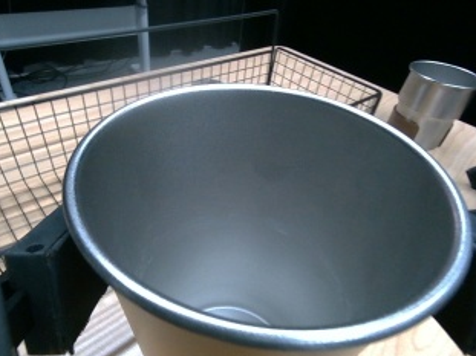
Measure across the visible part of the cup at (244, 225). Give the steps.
True size ≈ 6.7 cm
Edges: (68, 225), (469, 225)
Apparent size = 469 - 68 = 401 px
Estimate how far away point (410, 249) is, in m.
0.069
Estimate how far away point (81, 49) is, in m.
2.010
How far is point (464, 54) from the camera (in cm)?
90.5
